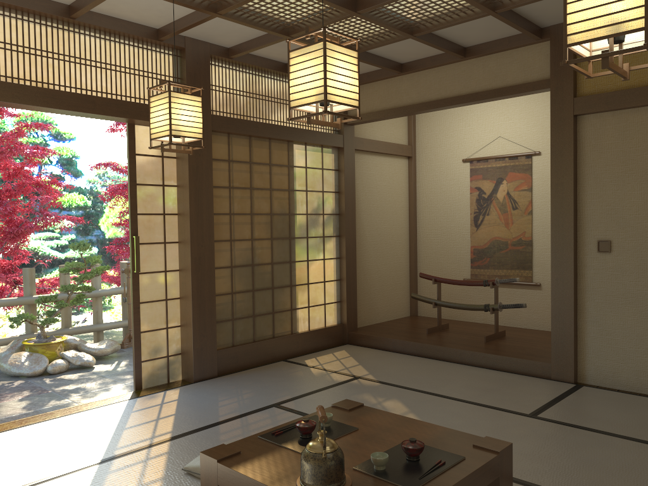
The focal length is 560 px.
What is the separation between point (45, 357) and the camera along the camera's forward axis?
5.74m

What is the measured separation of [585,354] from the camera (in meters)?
4.68

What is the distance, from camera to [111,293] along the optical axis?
7129 mm

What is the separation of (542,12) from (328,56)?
9.52ft

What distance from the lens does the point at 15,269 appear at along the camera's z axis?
7388 millimetres

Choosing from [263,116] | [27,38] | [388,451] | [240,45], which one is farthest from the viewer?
[263,116]

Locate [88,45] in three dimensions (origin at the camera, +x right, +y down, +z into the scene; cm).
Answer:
(-180, -151, 429)

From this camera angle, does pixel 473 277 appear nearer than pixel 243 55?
No

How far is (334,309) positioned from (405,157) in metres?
2.30

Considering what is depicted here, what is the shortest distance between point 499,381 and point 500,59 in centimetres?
286

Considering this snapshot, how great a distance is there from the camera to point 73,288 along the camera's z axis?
6095 mm

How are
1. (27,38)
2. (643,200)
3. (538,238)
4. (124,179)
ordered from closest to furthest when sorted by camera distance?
(27,38) < (643,200) < (538,238) < (124,179)

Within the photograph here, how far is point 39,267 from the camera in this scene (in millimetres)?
9985

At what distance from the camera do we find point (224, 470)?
7.83 ft

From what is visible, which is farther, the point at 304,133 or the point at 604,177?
the point at 304,133

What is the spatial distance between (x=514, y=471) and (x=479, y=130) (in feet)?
15.0

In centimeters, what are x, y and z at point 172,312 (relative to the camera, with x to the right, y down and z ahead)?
(-134, 62, 497)

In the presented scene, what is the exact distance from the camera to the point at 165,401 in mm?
4371

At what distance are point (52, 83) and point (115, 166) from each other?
14.6ft

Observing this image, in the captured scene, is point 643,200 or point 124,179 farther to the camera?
point 124,179

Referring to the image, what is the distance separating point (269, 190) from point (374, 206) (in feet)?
5.51

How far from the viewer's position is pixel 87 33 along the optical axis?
428cm

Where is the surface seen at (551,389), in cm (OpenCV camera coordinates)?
(183, 118, 451)
